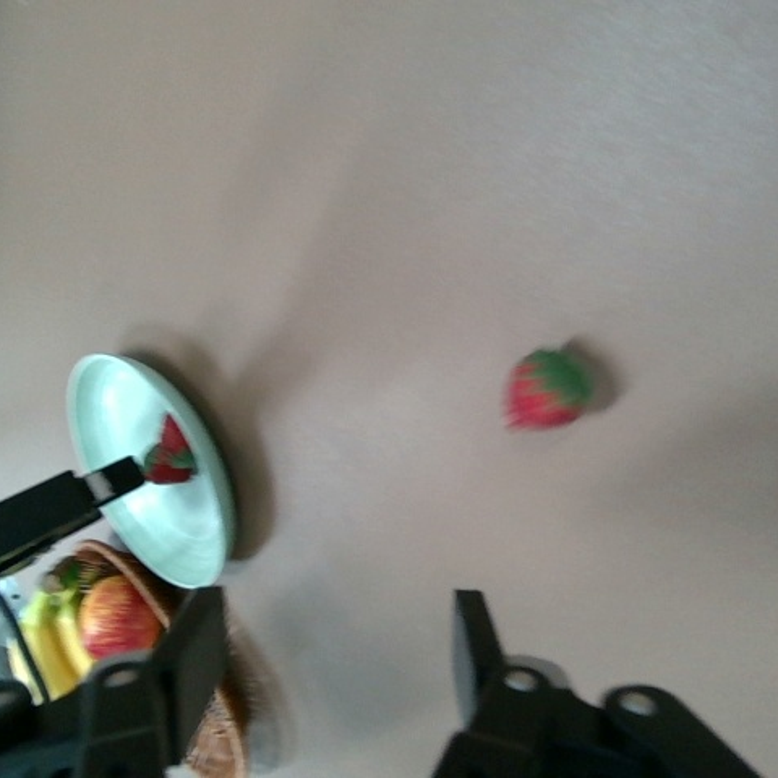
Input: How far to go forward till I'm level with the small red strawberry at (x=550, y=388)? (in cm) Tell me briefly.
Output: 10.2 centimetres ahead.
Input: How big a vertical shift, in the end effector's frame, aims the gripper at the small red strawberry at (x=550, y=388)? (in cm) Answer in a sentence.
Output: Shift 5.0 centimetres up to line up.
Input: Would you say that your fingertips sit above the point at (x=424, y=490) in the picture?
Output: No.
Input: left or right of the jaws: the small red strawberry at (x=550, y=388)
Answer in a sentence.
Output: That's right.
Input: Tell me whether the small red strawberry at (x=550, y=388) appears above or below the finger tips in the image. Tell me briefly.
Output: The small red strawberry at (x=550, y=388) appears above the finger tips in the image.
